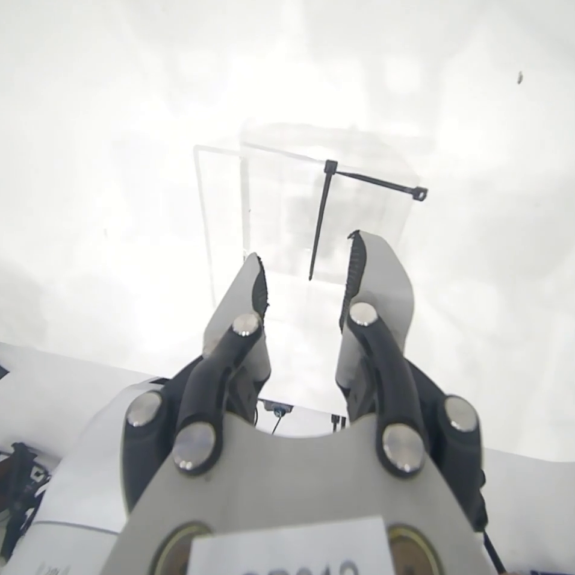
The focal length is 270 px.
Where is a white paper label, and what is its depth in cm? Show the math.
Position in the image: (335, 556)
Edges: (190, 554), (389, 554)
Size in pixels = 389 - 190 = 199 px
Actual size ≈ 3.2 cm
Depth = focal length · actual size / size in pixels = 270 · 3.2 / 199 = 4.3 cm
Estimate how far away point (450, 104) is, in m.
0.120
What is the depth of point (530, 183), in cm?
13.2
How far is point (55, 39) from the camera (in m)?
0.133
